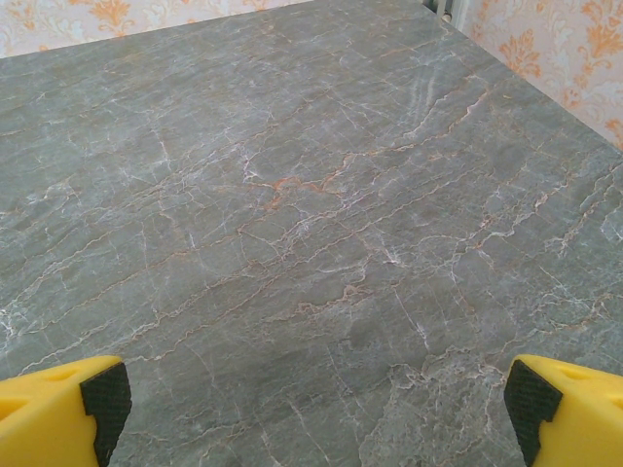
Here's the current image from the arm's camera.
depth to the spot at pixel x=474, y=156: 237 millimeters.
the spot at pixel x=459, y=99 depth from viewpoint: 277 millimeters.
closest between the spot at pixel x=207, y=414 and the spot at pixel x=166, y=100: The spot at pixel x=207, y=414.
the spot at pixel x=510, y=452 z-depth: 136 millimeters.
lens-to-spot at pixel x=568, y=163 distance: 230 millimeters.
